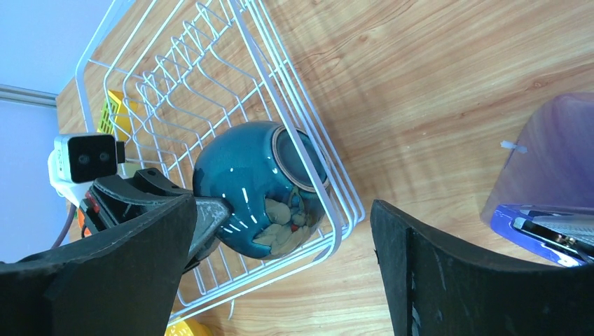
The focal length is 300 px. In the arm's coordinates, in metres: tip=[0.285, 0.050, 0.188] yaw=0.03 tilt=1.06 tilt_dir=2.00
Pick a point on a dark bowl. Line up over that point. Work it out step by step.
Dark bowl: pixel (252, 189)
Spot straight below the gripper: (391, 193)
Gap right in the image: about -0.055 m
Gap up in the image: about 0.006 m
Image right, in the arm's axes = (cos(yaw), sin(yaw)) = (cos(0.03), sin(0.03)) = (1.000, 0.030)
Image up, in the arm's axes = (-sin(yaw), cos(yaw)) = (-0.030, 1.000)
Move = gap right * image right + gap up * image up = -0.055 * (1.000, 0.030) + 0.006 * (-0.030, 1.000) = (-0.055, 0.004) m
New position = tip + move = (0.285, 0.050) + (-0.055, 0.004) = (0.230, 0.054) m
Length of the move = sqrt((-0.055)^2 + 0.004^2) = 0.055 m
Already lined up (within 0.02 m)? 0.055 >= 0.02, so no
